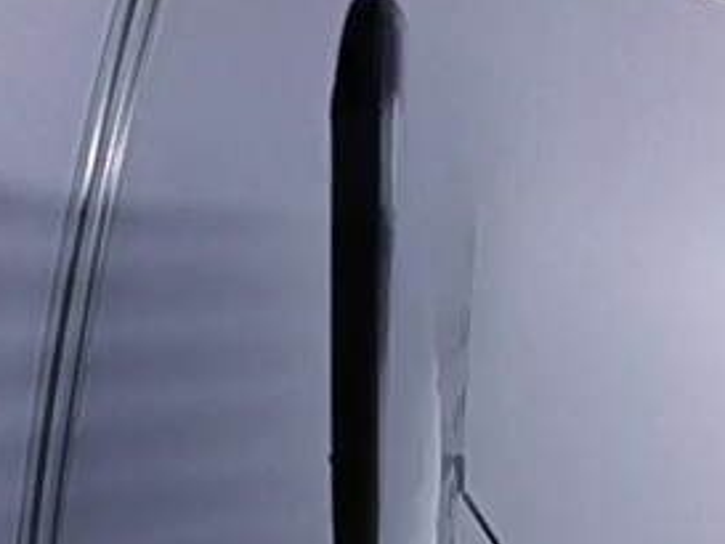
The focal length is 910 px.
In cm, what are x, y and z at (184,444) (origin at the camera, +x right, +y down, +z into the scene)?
(-15.3, 14.5, 75.3)

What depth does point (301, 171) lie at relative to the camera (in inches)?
29.29

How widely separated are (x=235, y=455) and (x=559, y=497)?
0.27 meters

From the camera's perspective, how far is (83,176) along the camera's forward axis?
0.76 meters

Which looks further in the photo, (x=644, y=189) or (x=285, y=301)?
(x=285, y=301)

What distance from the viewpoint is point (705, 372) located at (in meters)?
0.67

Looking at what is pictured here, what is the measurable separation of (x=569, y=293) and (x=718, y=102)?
0.20 m

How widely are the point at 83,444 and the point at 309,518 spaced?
8.59 inches

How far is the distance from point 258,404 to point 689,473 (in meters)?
0.35

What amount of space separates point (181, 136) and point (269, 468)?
29.3cm

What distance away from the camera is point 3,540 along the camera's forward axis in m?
0.74

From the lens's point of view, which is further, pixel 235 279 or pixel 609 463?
pixel 235 279

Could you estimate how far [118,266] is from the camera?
775 mm

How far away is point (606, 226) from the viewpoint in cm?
69.0

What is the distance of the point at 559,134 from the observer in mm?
702

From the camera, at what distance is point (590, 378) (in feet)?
2.25

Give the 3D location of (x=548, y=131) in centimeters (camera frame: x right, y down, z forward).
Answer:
(14.6, -11.3, 70.4)

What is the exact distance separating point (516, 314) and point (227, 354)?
0.791ft

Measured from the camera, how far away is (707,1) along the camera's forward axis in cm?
68.3

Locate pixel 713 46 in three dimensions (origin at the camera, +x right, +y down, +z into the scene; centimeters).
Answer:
(27.8, -18.8, 68.1)

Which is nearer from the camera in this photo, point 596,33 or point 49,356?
point 596,33
